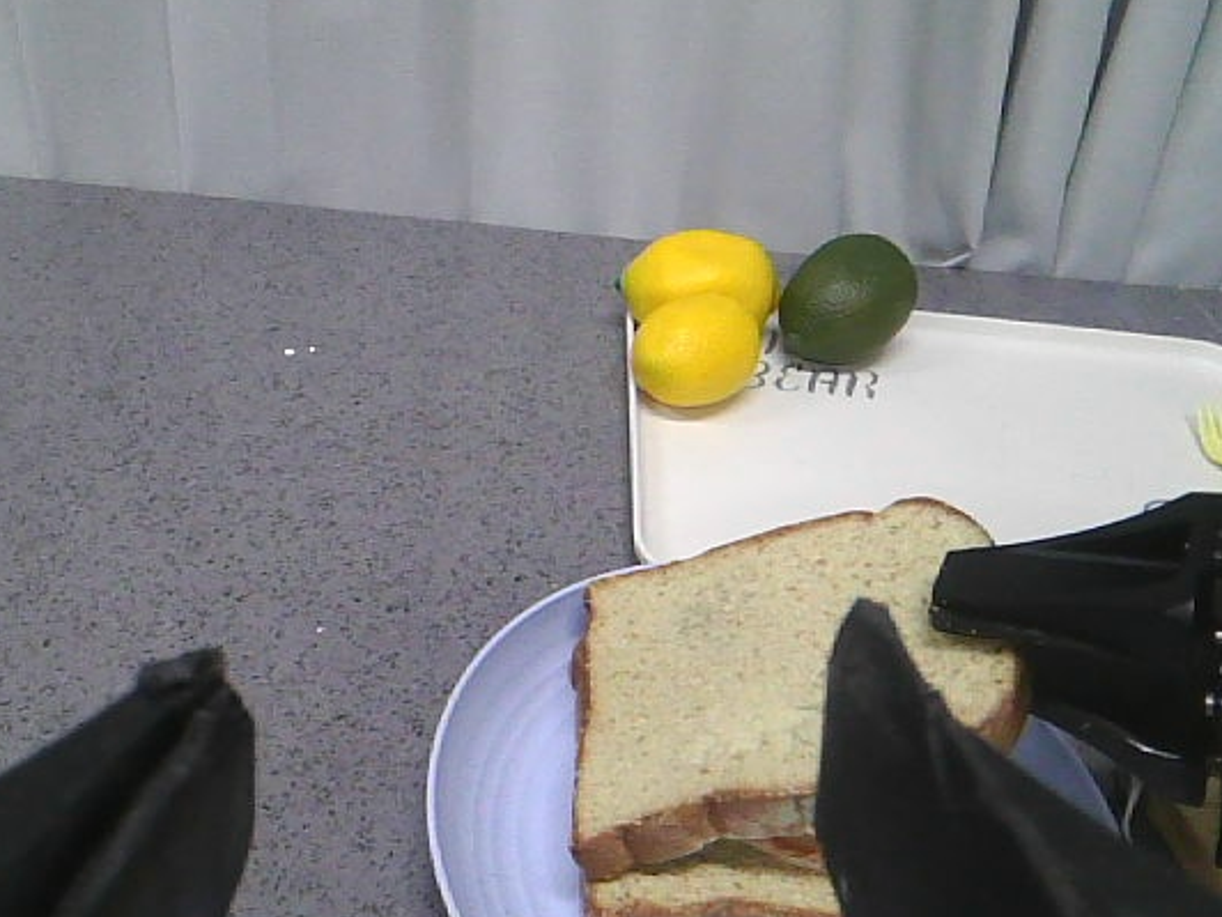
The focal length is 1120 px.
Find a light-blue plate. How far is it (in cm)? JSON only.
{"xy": [517, 791], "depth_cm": 38.1}
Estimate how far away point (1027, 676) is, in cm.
31.4
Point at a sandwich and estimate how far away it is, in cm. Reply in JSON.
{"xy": [768, 679], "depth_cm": 35.2}
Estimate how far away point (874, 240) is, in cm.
62.7
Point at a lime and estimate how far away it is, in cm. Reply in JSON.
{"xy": [848, 297], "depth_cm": 60.5}
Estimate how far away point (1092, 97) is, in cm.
70.5
